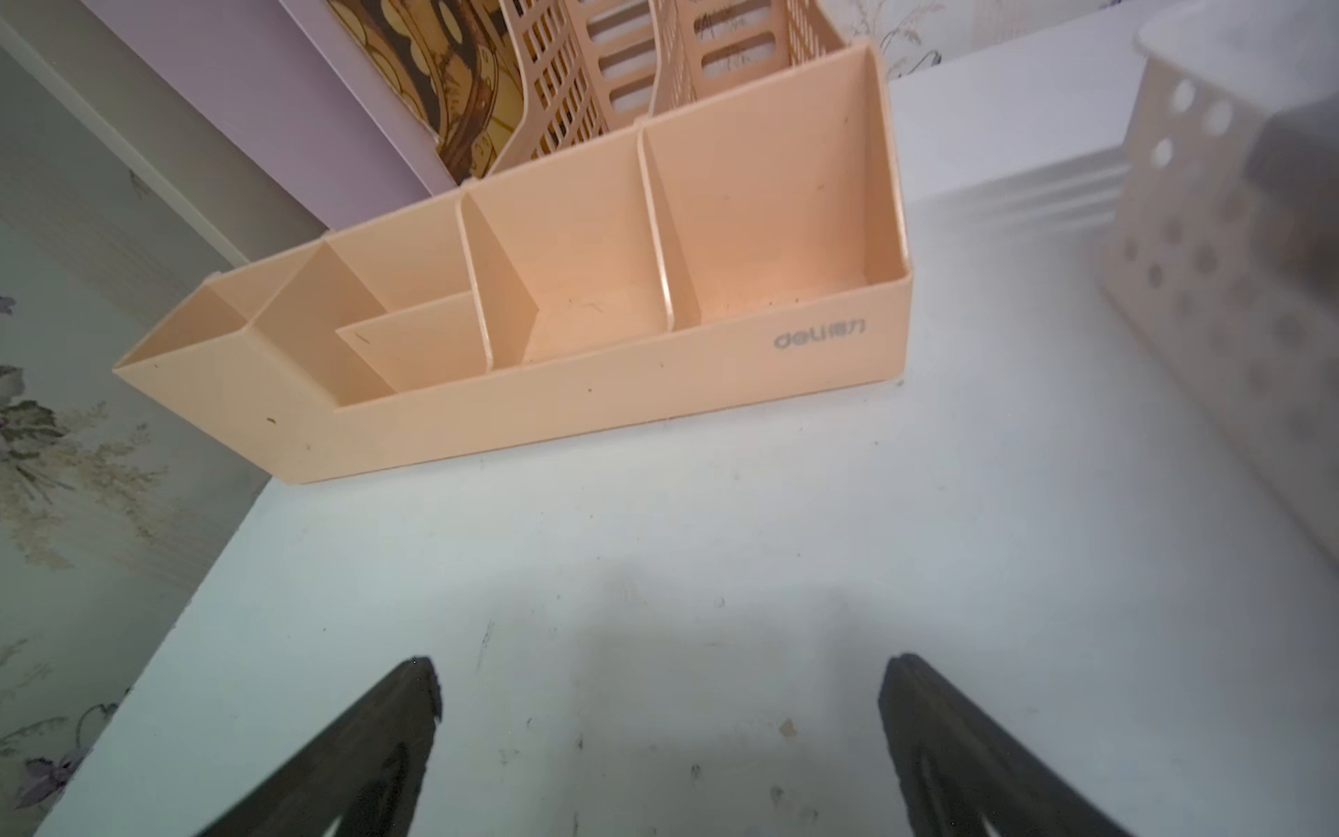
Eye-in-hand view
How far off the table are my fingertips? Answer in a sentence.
The tips are 2.0 in up.

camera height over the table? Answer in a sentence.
It's 5.9 in up.

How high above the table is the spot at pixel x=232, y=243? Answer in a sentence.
Its height is 4.1 in.

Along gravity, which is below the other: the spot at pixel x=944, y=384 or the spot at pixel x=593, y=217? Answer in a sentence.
It's the spot at pixel x=944, y=384.

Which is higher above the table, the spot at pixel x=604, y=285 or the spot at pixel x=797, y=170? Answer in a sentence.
The spot at pixel x=797, y=170 is higher.

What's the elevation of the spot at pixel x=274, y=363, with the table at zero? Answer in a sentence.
Its height is 3.0 in.

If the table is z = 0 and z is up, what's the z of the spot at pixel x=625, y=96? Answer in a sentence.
It's 1.7 in up.

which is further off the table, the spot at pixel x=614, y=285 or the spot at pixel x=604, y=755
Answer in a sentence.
It's the spot at pixel x=614, y=285.

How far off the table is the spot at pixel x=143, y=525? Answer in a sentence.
Its height is 0.7 in.

